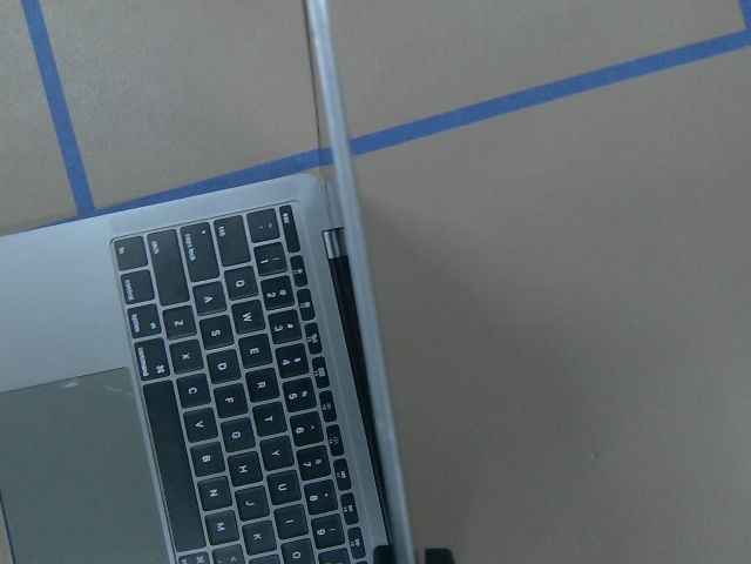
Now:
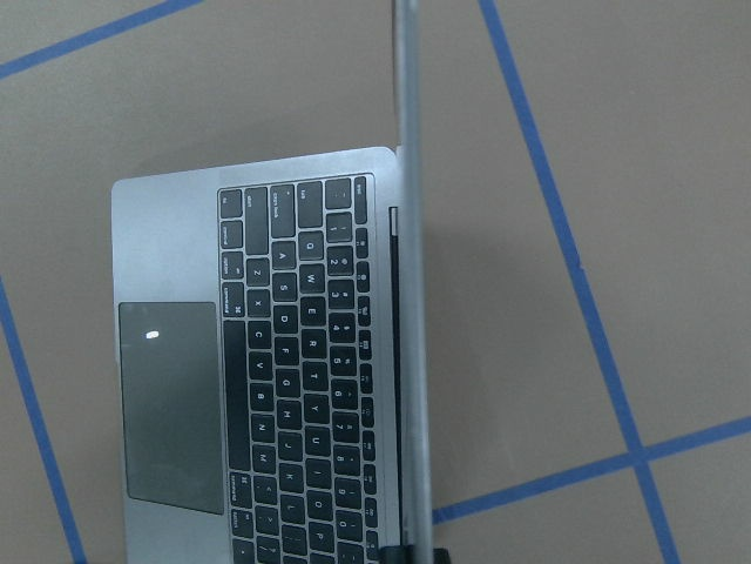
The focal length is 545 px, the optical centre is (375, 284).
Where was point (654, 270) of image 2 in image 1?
out of view
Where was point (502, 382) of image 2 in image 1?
out of view
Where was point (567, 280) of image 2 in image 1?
out of view
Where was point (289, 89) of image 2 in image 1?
[554, 246]
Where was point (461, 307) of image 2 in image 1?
out of view
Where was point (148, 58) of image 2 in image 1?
[375, 193]
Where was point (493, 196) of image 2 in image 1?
out of view
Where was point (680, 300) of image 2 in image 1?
out of view
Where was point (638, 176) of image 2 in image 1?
out of view
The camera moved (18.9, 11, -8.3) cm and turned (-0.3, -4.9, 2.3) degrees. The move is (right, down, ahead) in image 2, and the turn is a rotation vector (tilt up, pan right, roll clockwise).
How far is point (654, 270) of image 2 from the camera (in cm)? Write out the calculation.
Same point in image 1: out of view, so can't triangulate
Depth ≈ 36.2 cm
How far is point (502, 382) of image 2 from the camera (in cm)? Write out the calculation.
Same point in image 1: out of view, so can't triangulate
Depth ≈ 37.1 cm
